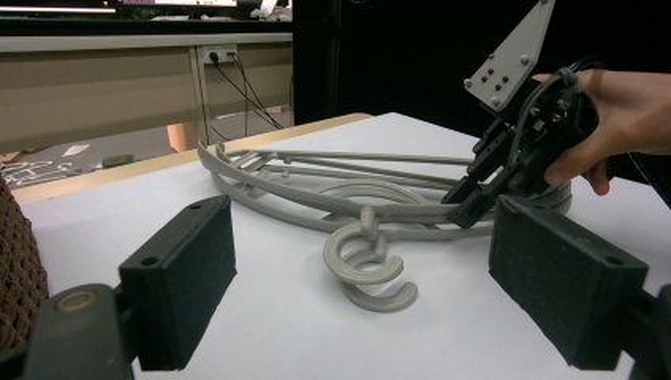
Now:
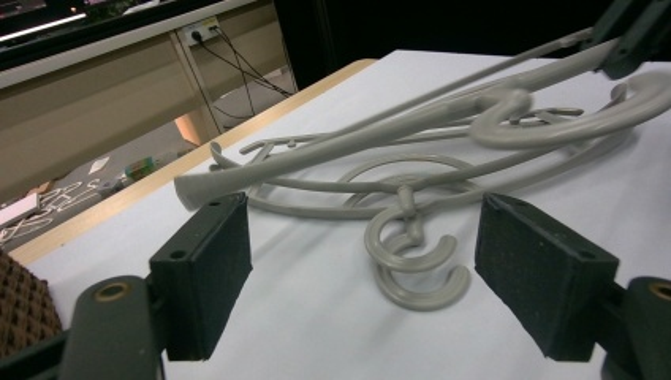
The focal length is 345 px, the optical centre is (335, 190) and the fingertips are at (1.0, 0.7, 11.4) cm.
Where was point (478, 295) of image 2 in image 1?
[424, 307]
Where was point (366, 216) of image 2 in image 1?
[332, 228]
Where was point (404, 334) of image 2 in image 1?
[363, 330]
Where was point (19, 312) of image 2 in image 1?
[4, 246]
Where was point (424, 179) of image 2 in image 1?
[387, 204]
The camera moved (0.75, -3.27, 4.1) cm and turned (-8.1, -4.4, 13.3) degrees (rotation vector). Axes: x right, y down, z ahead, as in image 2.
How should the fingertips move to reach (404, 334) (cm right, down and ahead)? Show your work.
Match in image 1: (363, 330)
Lens distortion: small
With the camera's turn undone = (363, 330) rotated by (8.1, 4.4, -13.3) degrees = (413, 265)
Parallax in y = 265 − 334 = -69 px
Pixels from centre = 265 − 190 = 75 px
Depth = (focal length × move down − pixels from centre × move ahead) ÷ parallax = (345 × (-3.27) − 75 × 4.1) ÷ (-69) = (-1128.15 − 307.5) ÷ (-69) = -1435.65 ÷ (-69) = 20.8 cm
Right of the camera = (x − centre x) × depth ÷ focal length = (404 − 335) × 20.8 ÷ 345 = 4.2 cm
Down from the camera = (y − centre y) × depth ÷ focal length = (334 − 190) × 20.8 ÷ 345 = 8.7 cm
Offset = (right, down, depth) − fingertips = (4.2, 8.7, 20.8) − (1.0, 0.7, 11.4) = (3.2, 8.0, 9.4) cm
Between the fingers? no
